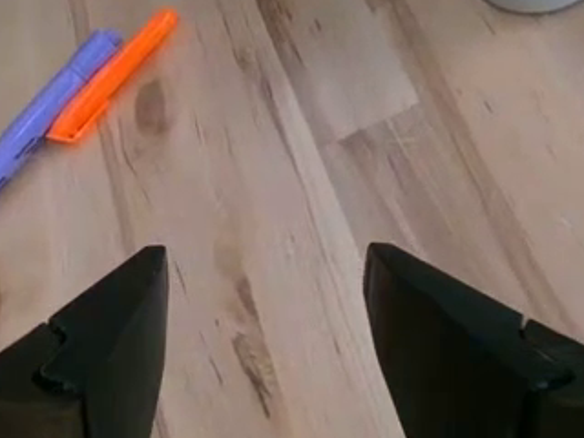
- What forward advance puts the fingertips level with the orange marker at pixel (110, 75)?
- Around 0.19 m to go.
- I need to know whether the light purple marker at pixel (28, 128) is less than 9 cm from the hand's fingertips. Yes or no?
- No.
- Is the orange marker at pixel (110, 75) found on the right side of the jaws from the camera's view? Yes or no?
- No.
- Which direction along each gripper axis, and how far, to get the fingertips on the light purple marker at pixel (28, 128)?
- It's 0.10 m left, 0.03 m down and 0.19 m forward.
